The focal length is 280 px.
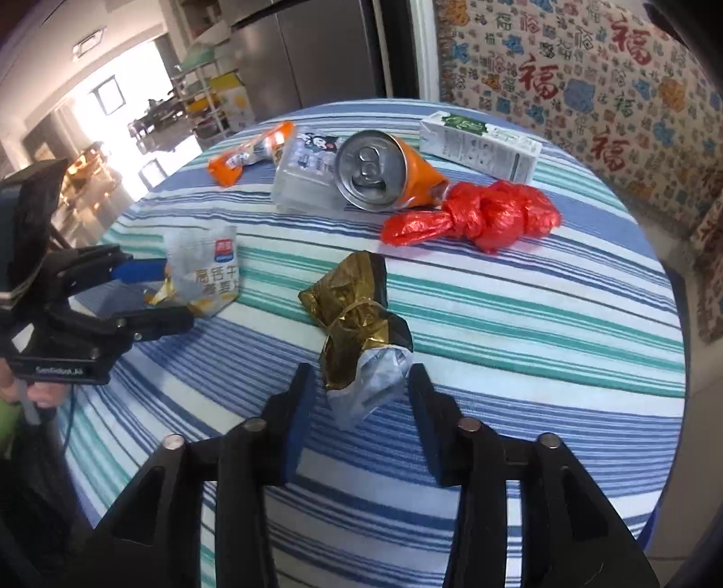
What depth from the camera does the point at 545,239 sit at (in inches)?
6.78

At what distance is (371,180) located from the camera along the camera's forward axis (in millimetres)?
159

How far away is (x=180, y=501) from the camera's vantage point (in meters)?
0.05

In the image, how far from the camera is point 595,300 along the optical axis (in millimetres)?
140

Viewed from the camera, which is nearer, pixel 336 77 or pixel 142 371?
pixel 142 371

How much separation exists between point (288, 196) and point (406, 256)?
0.09m

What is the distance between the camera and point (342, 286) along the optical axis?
128 mm

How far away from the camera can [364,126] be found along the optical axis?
30.7 centimetres

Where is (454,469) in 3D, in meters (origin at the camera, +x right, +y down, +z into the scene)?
(0.026, 0.048, 0.063)

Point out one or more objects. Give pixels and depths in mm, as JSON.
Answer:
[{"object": "knotted gold foil wrapper", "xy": [357, 317], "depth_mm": 112}]

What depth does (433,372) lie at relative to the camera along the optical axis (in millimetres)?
133

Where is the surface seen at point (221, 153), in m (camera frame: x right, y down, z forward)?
(-0.203, -0.206, 0.335)

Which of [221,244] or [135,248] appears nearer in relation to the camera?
[221,244]

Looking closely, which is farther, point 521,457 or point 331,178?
point 331,178

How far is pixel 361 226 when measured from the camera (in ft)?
0.64

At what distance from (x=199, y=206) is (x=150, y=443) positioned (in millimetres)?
235

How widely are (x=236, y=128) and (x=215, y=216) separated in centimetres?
165.0

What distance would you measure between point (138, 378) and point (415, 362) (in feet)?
0.63
